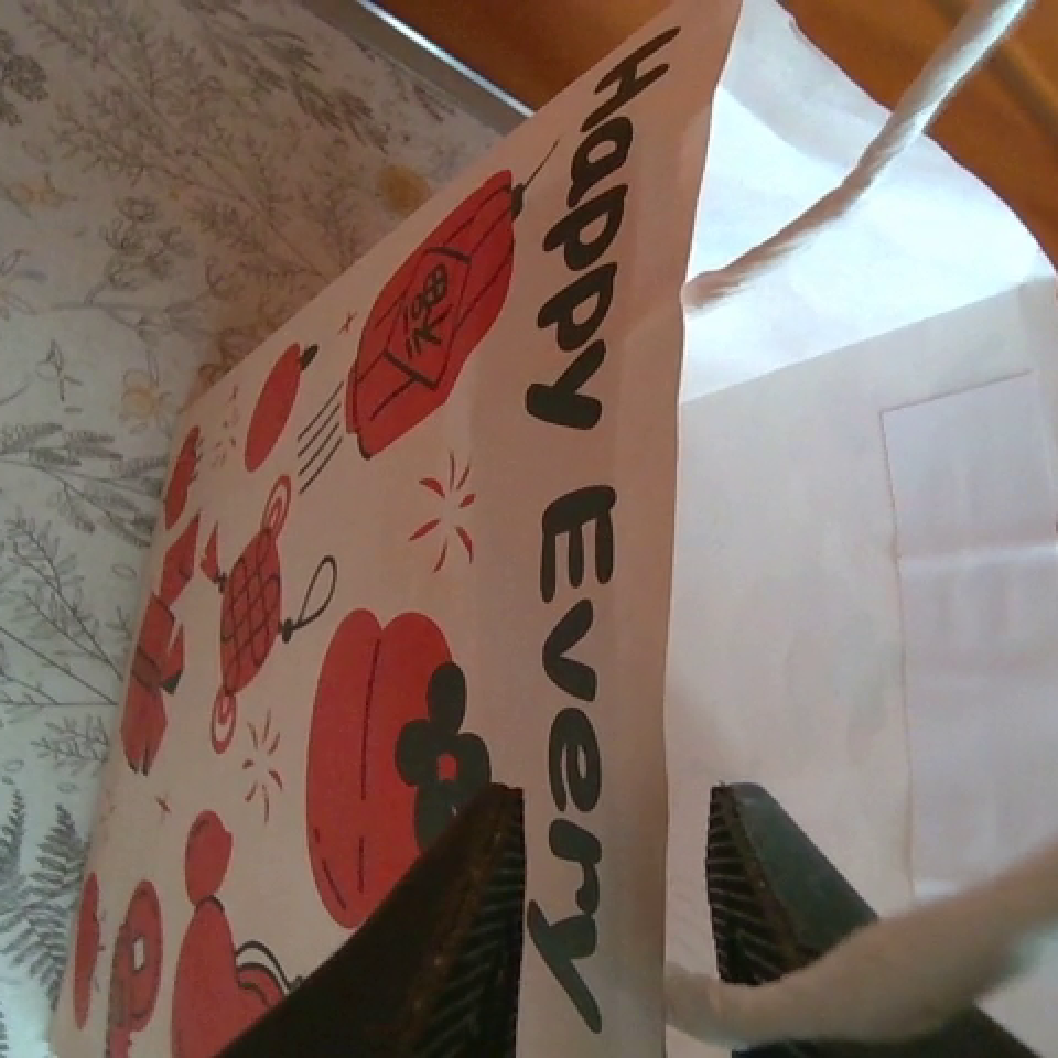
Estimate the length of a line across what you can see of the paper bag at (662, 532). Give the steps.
True size ~ 30.6 cm
Opposite edges: (90, 855), (1056, 311)
Size in pixels = sqrt((1056 - 90)**2 + (855 - 311)**2) = 1109 px
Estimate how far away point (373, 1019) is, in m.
0.05
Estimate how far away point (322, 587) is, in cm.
17.3
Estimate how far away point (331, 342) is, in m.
0.20
